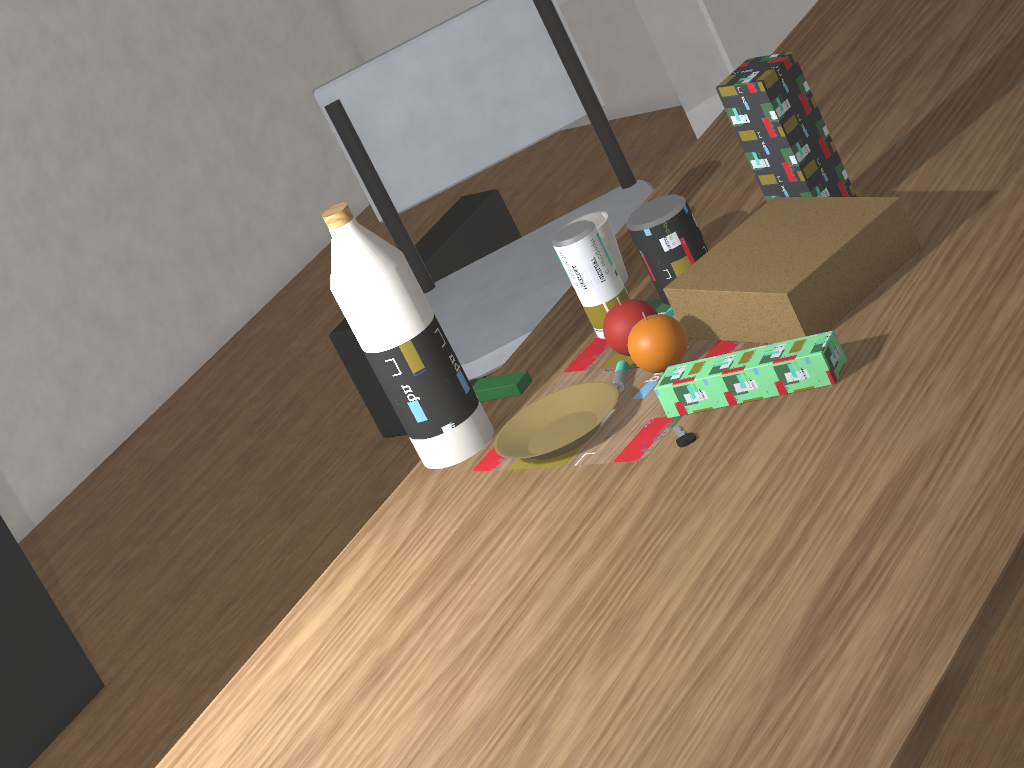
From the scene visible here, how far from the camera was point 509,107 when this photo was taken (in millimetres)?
4355

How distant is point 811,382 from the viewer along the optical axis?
269.2cm

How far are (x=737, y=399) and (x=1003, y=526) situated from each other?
1.613ft

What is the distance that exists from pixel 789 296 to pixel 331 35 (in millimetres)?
3863

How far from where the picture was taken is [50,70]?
5780mm

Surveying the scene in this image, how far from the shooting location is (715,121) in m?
3.520

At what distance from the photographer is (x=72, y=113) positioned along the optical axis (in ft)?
19.081

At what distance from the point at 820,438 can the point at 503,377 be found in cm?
54.7

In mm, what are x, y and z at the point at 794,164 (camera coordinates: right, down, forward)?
(316, -246, 2969)

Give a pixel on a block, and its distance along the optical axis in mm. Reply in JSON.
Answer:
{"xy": [502, 386], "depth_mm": 3019}

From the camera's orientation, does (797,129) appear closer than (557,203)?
Yes

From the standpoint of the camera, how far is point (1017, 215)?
2842mm

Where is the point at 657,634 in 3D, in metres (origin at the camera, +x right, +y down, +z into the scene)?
(0.132, 0.227, 2.403)

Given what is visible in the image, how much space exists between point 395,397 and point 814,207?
0.508 m

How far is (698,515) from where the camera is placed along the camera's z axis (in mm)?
2568

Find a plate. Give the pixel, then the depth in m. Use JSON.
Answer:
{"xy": [557, 422], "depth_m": 2.893}

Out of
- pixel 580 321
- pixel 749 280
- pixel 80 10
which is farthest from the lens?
pixel 80 10

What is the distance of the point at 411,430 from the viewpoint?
292.5cm

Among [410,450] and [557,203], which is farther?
[557,203]
